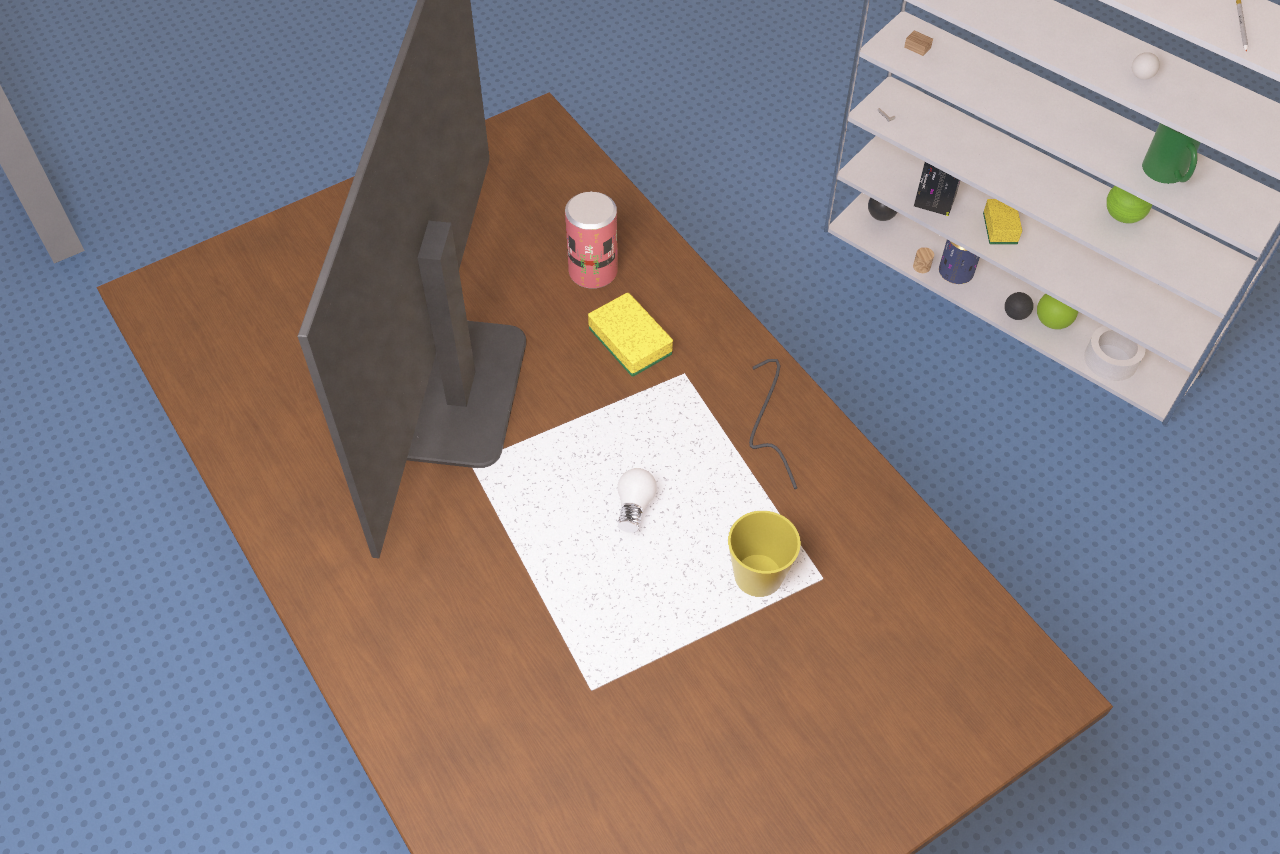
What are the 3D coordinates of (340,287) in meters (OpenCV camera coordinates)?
(-0.264, -0.123, 1.146)

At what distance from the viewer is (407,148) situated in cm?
131.4

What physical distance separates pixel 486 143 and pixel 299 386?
1.297 feet

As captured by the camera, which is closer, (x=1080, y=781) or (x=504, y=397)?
(x=504, y=397)

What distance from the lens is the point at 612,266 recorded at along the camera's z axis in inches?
67.81

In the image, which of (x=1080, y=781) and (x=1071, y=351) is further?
(x=1071, y=351)

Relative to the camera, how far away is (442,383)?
163.6cm

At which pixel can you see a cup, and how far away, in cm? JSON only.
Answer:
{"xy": [762, 551], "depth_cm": 150.0}

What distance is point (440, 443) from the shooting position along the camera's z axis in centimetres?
158.4

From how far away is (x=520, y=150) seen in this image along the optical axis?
1.893m

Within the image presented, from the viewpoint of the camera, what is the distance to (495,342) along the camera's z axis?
65.90 inches

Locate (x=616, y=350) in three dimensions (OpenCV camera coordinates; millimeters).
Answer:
(-30, -97, 1657)

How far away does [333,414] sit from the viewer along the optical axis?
116.5cm

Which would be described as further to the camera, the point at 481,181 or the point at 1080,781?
the point at 1080,781

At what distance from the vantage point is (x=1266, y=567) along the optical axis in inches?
92.24

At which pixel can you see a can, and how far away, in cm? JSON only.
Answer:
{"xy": [591, 239], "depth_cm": 166.0}

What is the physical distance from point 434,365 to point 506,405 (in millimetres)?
114

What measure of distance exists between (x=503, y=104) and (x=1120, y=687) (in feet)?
6.036

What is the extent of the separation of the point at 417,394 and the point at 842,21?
2127mm
